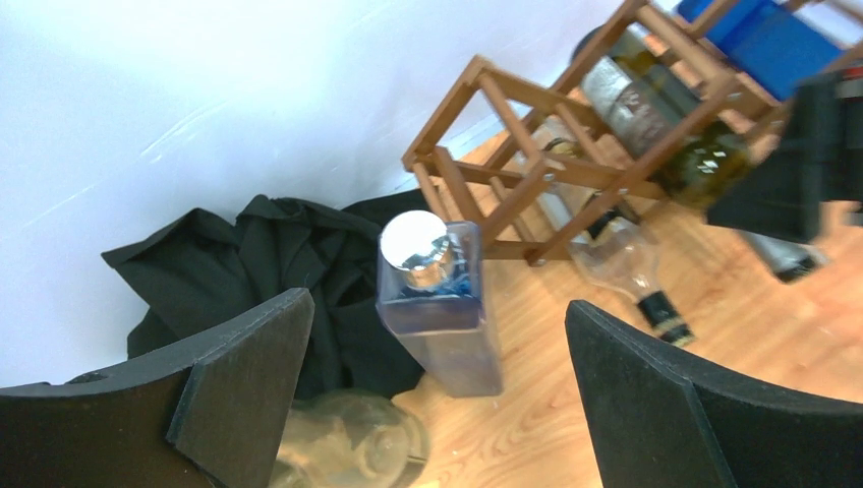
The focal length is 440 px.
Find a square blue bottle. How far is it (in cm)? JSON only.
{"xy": [433, 307], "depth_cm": 24.0}
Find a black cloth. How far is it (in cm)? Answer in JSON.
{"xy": [208, 268], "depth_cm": 42.7}
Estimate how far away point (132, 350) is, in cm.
49.1
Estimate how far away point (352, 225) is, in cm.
48.5
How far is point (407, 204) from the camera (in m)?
0.585
